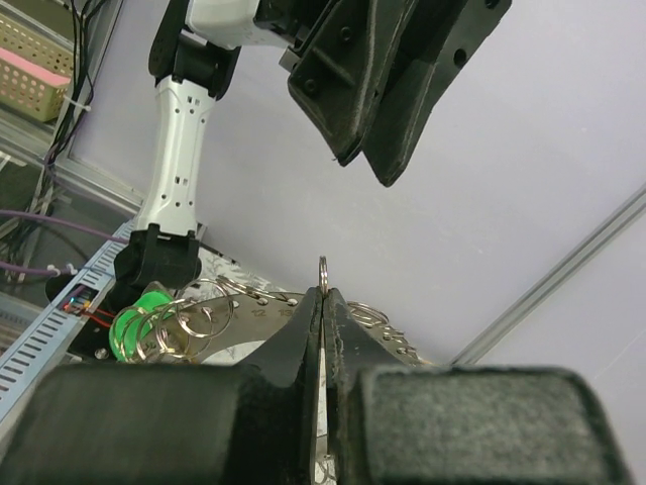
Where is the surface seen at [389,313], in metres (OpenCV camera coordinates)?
(0.150, 0.159, 0.948)

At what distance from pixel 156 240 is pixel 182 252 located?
3.4 cm

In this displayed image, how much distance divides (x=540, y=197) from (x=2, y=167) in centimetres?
99.0

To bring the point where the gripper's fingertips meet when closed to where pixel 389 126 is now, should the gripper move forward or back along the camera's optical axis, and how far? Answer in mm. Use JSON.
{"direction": "forward", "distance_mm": 33}

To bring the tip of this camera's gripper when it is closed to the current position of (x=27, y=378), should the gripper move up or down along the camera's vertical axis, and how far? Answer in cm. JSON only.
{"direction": "down", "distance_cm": 11.8}

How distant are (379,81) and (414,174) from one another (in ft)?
2.09

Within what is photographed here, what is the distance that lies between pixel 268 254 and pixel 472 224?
0.44 m

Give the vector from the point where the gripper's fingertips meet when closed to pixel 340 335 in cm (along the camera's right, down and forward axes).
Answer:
(0.4, 0.3, -5.3)

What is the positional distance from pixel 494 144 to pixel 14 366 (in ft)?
2.62

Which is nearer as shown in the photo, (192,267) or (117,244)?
(192,267)

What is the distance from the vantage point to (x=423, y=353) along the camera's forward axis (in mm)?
1016

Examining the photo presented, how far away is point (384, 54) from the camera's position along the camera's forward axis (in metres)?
0.17

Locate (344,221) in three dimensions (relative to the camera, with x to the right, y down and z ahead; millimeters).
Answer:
(38, -53, 824)

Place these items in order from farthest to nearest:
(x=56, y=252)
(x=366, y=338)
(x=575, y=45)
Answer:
(x=575, y=45), (x=56, y=252), (x=366, y=338)

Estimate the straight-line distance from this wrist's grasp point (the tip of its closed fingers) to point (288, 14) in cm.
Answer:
25.2

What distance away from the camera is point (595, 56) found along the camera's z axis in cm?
67.9

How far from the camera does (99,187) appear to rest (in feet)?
2.36

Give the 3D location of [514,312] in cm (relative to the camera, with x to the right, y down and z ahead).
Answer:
(44.8, 15.6, 93.7)

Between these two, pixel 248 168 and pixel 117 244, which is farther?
pixel 248 168

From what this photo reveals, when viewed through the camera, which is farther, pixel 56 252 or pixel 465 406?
pixel 56 252

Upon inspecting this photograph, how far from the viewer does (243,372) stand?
34 mm

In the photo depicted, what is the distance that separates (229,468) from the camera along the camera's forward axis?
2.9 centimetres

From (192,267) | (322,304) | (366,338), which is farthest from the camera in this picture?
(192,267)

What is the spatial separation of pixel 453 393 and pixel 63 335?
54.5cm

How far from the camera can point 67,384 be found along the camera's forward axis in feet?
0.11

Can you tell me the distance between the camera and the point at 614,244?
2.711ft

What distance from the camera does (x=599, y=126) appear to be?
73.9 cm
